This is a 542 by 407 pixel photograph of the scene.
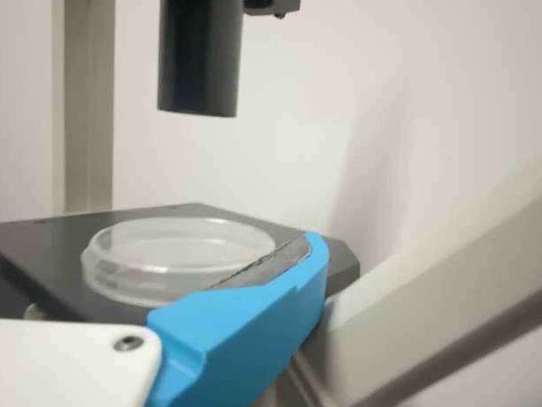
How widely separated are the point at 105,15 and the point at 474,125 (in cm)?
32.1

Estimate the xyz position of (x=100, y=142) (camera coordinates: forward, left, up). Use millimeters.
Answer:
(311, 137, 49)

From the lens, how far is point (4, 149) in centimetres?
85.7

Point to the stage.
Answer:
(40, 243)

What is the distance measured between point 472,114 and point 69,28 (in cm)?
33.5

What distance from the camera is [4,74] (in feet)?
2.659

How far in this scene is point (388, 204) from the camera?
39.8cm

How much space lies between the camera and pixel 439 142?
36.6 centimetres

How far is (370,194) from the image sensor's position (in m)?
0.407

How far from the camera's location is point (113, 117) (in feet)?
1.029

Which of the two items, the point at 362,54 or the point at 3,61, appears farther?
the point at 3,61

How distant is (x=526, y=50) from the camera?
1.059 feet

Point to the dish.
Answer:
(177, 251)

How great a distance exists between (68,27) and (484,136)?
349 millimetres

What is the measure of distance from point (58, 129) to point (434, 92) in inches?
12.85

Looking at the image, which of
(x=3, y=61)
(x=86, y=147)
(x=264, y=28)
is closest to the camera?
(x=86, y=147)

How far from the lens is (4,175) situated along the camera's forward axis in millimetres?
872

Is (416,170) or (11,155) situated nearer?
(416,170)

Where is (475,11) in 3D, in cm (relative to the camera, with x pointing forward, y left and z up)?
(33.7, -17.8, 16.7)
